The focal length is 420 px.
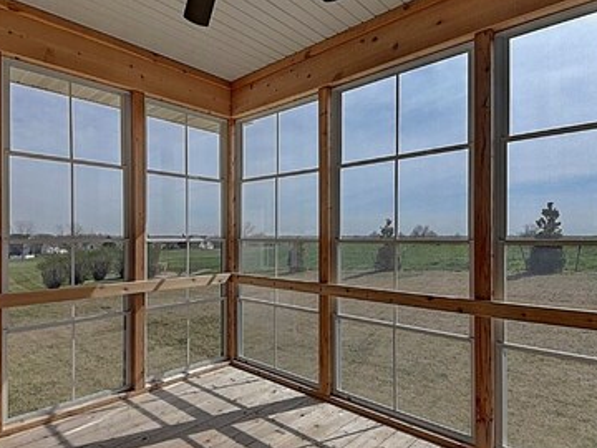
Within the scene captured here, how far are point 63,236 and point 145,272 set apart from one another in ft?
2.36

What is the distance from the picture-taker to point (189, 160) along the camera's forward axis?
156 inches

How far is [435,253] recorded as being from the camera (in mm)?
2888

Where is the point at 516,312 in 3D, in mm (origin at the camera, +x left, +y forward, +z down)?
(-1200, 2436, 498)

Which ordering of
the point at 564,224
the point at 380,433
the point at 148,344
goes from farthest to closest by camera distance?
the point at 148,344 > the point at 380,433 > the point at 564,224

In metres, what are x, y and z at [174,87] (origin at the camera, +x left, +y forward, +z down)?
(1.12, 3.69, -1.21)

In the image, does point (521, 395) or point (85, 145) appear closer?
point (521, 395)

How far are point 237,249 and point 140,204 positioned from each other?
115 cm

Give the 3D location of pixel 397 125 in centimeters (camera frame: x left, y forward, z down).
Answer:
(-69, 314, -71)

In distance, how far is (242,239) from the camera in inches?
167

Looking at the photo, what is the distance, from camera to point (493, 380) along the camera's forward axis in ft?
8.44

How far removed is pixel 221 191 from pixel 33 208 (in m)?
1.79

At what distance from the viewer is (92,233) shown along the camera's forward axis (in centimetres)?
316

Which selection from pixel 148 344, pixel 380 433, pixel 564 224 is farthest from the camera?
pixel 148 344

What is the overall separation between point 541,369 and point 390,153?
5.46 ft

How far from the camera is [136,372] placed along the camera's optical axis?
132 inches

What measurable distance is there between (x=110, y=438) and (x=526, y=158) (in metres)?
3.13

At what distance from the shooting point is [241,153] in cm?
429

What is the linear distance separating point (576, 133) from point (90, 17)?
10.4ft

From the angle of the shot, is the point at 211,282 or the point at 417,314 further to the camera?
the point at 211,282

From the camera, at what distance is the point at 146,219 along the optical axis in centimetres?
351

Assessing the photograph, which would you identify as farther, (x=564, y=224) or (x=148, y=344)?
(x=148, y=344)

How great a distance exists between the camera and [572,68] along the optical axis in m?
2.43
